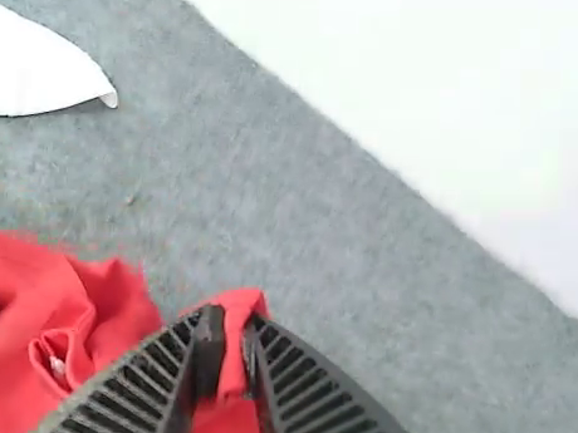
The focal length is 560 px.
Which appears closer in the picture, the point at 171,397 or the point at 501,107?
the point at 171,397

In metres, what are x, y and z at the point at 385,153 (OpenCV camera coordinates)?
(0.090, -0.059, 0.537)

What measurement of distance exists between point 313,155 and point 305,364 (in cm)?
41.5

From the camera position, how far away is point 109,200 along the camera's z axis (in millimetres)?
428

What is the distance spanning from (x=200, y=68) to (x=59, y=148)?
0.505ft

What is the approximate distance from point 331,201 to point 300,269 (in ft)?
0.248

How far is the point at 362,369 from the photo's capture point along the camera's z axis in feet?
1.409

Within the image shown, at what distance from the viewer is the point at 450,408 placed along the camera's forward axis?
1.437 ft

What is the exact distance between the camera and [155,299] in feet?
1.317

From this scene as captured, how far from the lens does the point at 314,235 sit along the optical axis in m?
0.474

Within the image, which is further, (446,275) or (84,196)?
(446,275)

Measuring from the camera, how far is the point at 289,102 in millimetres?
538

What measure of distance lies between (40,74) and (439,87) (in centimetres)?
32.7

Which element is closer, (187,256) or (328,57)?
(187,256)

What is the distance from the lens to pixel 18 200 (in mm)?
404

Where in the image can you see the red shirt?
[8,342]

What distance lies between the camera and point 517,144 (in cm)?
47.1

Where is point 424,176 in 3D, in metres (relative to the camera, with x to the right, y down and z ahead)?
(0.125, -0.037, 0.530)
